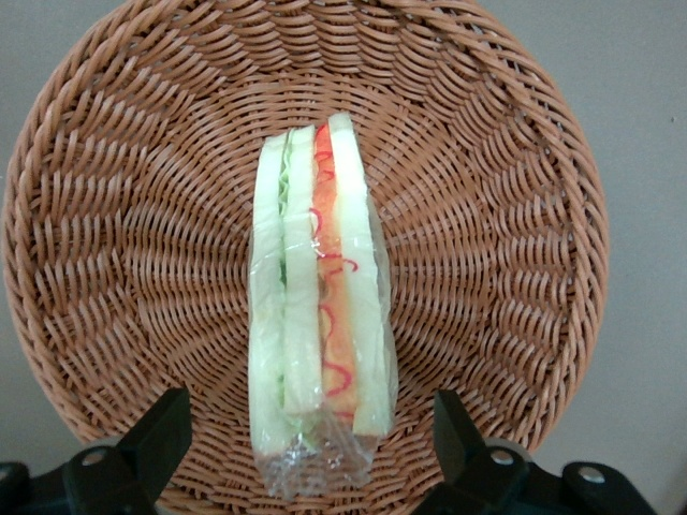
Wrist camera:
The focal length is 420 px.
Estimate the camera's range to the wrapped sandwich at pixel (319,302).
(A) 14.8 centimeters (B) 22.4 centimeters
A
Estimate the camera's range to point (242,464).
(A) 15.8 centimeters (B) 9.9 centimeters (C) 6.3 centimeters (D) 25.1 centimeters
D
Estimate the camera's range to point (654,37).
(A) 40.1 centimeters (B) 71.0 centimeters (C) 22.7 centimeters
C
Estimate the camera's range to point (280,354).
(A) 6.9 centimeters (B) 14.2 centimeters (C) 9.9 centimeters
B
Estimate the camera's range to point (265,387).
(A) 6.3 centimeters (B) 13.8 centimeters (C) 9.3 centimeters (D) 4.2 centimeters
B
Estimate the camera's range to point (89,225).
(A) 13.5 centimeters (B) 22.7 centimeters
B
